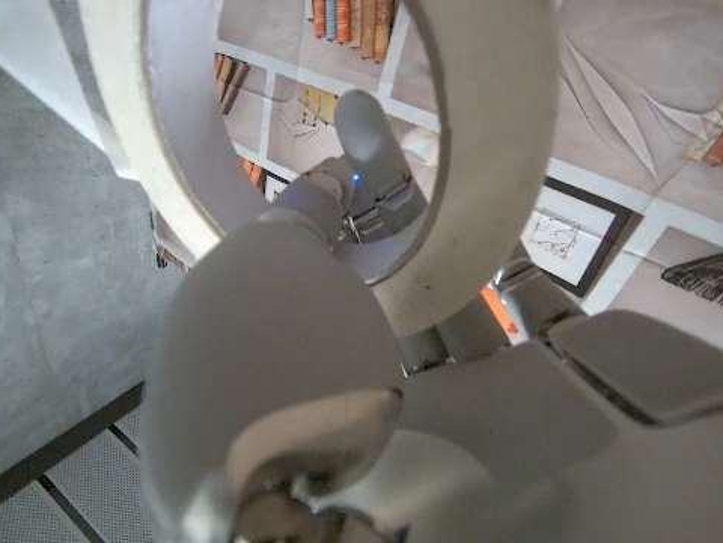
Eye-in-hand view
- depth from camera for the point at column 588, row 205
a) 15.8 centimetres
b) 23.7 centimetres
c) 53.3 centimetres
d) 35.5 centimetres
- d
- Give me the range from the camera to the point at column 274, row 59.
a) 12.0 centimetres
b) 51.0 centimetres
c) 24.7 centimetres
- b
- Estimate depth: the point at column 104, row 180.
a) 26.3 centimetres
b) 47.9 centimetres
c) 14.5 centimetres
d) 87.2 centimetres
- d
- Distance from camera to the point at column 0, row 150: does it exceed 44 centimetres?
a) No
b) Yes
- b
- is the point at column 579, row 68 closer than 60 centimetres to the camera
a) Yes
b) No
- a
